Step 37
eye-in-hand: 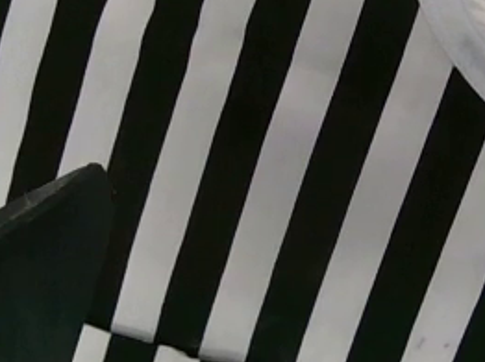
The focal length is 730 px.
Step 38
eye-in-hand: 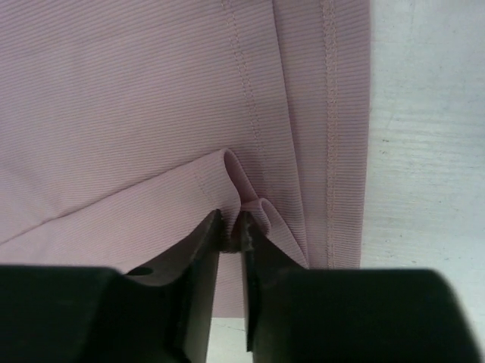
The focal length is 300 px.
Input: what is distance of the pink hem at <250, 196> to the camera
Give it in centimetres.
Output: 15.5
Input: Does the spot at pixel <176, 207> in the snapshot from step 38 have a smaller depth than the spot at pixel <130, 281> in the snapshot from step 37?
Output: yes
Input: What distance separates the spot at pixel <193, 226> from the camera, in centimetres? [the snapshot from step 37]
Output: 29.5
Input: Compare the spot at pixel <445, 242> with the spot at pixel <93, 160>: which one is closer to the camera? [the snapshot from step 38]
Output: spot at pixel <445, 242>
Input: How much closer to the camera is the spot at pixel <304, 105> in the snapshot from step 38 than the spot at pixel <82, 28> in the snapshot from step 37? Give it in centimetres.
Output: 16.0
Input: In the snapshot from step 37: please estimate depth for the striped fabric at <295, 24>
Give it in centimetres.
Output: 26.7
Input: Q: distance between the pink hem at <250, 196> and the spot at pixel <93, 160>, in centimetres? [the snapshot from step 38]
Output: 9.6
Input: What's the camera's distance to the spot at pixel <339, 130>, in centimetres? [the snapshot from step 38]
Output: 12.9
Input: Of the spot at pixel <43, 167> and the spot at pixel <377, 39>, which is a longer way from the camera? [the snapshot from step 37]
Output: spot at pixel <43, 167>
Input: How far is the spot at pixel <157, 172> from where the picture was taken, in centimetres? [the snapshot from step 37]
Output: 29.3
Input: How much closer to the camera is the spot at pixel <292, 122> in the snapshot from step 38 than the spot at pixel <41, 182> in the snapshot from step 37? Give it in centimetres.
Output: 17.5
